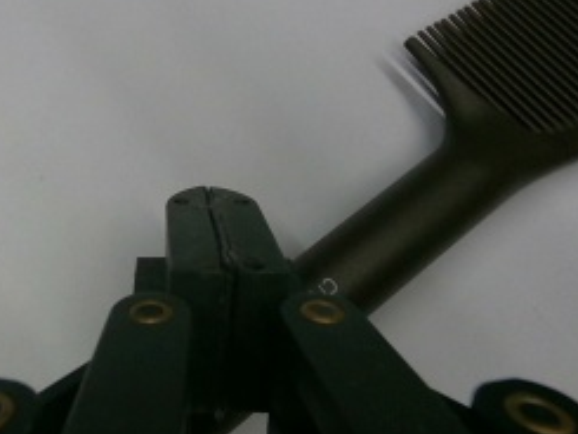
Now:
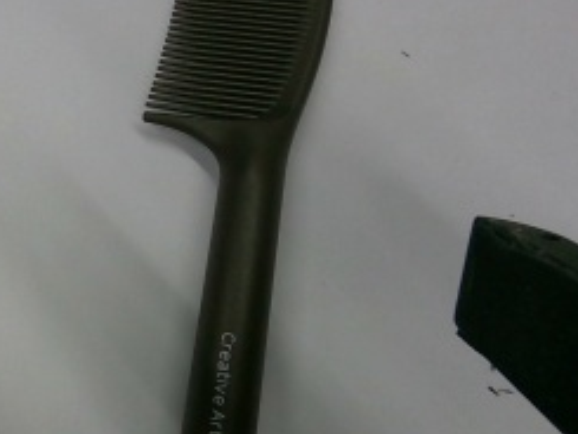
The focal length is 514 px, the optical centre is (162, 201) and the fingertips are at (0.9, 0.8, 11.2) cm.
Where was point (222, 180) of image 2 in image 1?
[439, 152]
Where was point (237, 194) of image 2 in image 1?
[446, 172]
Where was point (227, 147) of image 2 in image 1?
[469, 128]
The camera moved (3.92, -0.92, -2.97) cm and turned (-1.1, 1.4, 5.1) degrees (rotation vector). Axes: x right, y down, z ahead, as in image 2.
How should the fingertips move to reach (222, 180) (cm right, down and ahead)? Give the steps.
Match in image 1: (439, 152)
Lens distortion: small
Without the rotation = (439, 152) rotated by (1.1, -1.4, -5.1) degrees = (418, 119)
Shift in x = 418 - 222 = 196 px
Pixels from centre = 418 - 162 = 256 px
Depth = (focal length * move right - pixels from centre * move ahead) / shift = (514 * 3.92 - 256 * (-2.97)) / 196 = (2014.88 - (-760.32)) / 196 = 2775.2 / 196 = 14.2 cm
Right of the camera = (x - centre x) * depth / focal length = (222 - 162) * 14.2 / 514 = 1.7 cm
Down from the camera = (y - centre y) * depth / focal length = (180 - 201) * 14.2 / 514 = -0.6 cm
From the fingertips = (right, down, depth) - fingertips = (1.7, -0.6, 14.2) - (0.9, 0.8, 11.2) = (0.8, -1.4, 3.0) cm
Would closing now pinch that exact spot? no
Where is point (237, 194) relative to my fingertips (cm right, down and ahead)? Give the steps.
Match in image 1: (446, 172)
Lens distortion: small
Without the rotation = (446, 172) rotated by (1.1, -1.4, -5.1) degrees = (426, 138)
Shift in x = 426 - 237 = 189 px
Pixels from centre = 426 - 162 = 264 px
Depth = (focal length * move right - pixels from centre * move ahead) / shift = (514 * 3.92 - 264 * (-2.97)) / 189 = (2014.88 - (-784.08)) / 189 = 2798.96 / 189 = 14.8 cm
Right of the camera = (x - centre x) * depth / focal length = (237 - 162) * 14.8 / 514 = 2.2 cm
Down from the camera = (y - centre y) * depth / focal length = (194 - 201) * 14.8 / 514 = -0.2 cm
From the fingertips = (right, down, depth) - fingertips = (2.2, -0.2, 14.8) - (0.9, 0.8, 11.2) = (1.3, -1.0, 3.6) cm
Would closing now pinch that exact spot? no
